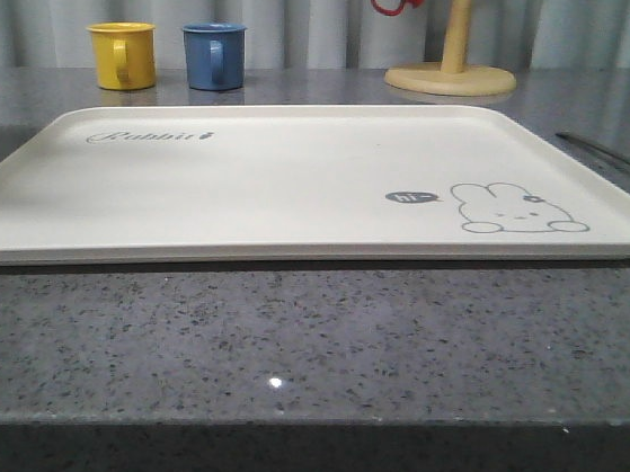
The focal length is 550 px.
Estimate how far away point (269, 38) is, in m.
0.758
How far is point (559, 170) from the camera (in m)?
0.369
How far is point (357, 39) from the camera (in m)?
0.812
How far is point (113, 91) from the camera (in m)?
0.632
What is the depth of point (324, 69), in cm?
76.9
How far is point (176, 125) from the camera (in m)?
0.495
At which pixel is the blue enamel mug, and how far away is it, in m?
(213, 51), 0.604 m
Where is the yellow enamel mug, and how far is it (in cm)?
(123, 52), 60.0 cm
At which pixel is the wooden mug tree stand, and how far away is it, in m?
(451, 77), 0.662 m
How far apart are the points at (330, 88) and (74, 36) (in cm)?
35.8
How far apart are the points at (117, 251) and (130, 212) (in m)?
0.036
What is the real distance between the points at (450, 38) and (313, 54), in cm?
19.0
